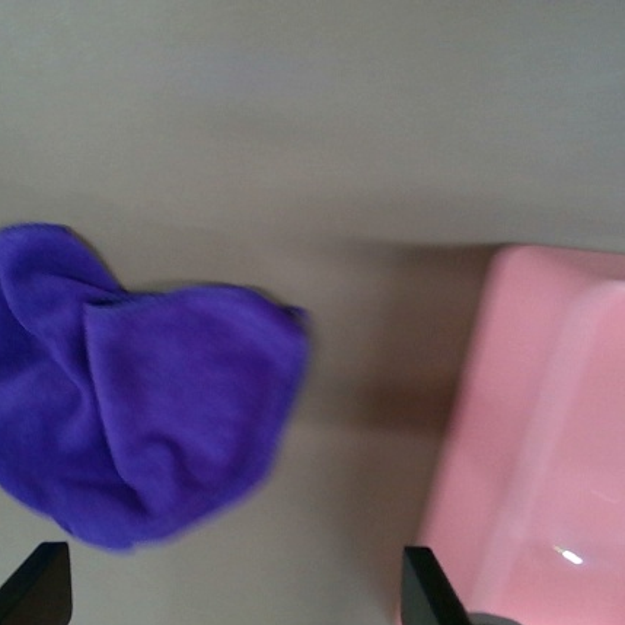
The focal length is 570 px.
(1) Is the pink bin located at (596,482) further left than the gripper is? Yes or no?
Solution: No
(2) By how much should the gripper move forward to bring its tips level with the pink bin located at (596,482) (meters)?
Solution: The pink bin located at (596,482): 0.190 m.
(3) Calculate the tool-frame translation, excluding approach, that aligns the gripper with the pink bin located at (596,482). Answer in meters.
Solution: Go 0.217 m to the right and 0.047 m down.
